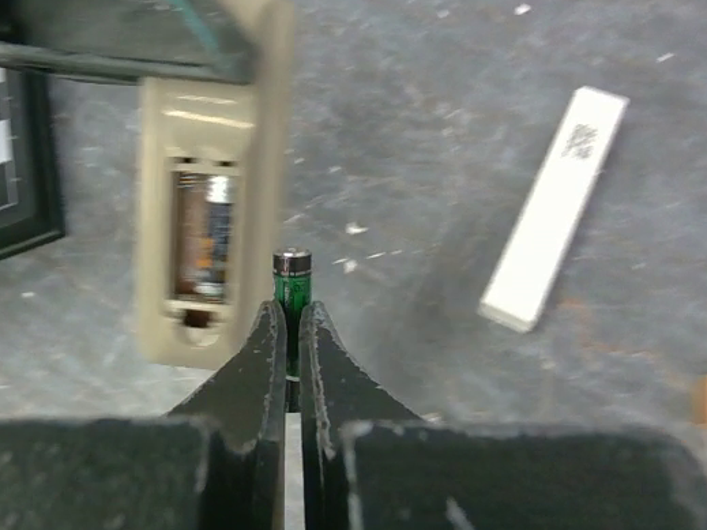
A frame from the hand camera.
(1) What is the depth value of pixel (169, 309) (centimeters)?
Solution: 20.0 cm.
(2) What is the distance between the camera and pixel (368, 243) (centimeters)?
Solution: 37.4 cm.
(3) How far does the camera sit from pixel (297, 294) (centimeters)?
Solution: 14.2 cm.
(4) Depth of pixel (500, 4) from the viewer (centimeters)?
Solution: 42.6 cm.
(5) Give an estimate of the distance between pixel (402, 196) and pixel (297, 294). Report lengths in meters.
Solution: 0.250 m.
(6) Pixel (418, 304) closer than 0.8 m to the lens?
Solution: Yes.
